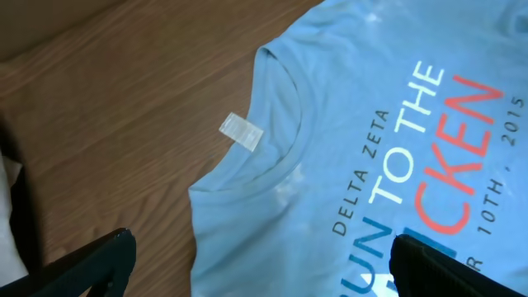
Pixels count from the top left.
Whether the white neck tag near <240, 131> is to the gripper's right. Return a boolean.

False

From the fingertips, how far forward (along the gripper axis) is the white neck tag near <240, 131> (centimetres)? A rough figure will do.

About 22 centimetres along the axis.

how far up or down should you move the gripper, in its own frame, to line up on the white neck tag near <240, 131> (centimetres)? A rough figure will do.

Move the gripper 5 centimetres down.

